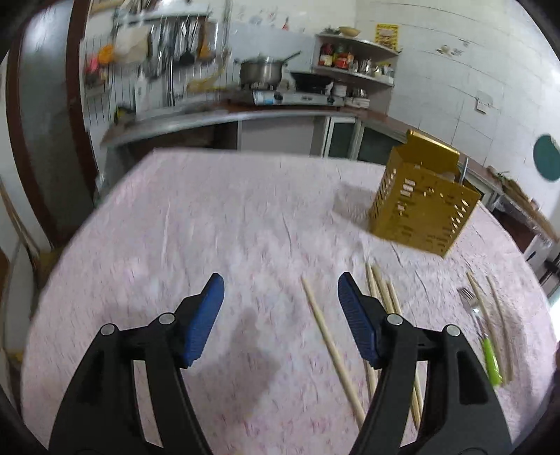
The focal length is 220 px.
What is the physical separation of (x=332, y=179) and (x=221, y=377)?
0.411 m

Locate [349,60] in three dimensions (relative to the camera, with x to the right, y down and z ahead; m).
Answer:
(0.596, -1.384, 1.386)

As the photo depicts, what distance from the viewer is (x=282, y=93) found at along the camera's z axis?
1012 millimetres

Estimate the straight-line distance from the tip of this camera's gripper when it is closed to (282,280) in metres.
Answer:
0.118

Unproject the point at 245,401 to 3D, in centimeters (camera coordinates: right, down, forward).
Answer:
(-2.9, 15.1, 13.5)

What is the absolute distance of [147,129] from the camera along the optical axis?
679 millimetres

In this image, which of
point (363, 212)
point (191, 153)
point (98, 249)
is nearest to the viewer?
point (98, 249)

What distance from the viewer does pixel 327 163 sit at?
51.4 centimetres

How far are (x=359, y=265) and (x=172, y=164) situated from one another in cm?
42.9

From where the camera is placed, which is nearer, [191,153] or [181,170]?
[181,170]

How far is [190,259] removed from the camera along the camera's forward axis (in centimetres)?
25.0

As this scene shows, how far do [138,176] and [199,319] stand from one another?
0.430m

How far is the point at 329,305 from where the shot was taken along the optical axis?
8.81 inches

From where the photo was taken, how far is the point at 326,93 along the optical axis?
4.300ft

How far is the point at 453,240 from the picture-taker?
0.906 ft

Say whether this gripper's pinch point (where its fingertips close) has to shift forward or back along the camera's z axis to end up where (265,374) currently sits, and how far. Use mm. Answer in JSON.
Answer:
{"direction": "forward", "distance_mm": 28}

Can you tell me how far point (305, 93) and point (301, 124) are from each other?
0.197m

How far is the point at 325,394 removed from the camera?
0.480 ft

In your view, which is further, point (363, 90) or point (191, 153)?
point (363, 90)

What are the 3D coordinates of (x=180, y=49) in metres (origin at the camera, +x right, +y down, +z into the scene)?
(-0.567, -0.989, 0.830)

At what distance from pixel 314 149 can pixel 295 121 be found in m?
0.286

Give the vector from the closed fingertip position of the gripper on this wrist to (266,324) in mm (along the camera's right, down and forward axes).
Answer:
(-13, 66, 69)

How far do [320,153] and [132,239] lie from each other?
1304 mm

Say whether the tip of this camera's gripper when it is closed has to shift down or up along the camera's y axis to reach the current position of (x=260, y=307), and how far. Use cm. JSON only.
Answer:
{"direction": "down", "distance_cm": 5.3}

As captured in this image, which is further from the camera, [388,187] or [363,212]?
[363,212]

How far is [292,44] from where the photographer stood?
129.0 centimetres

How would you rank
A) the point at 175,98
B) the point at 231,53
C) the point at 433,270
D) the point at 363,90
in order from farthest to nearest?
the point at 363,90
the point at 231,53
the point at 175,98
the point at 433,270
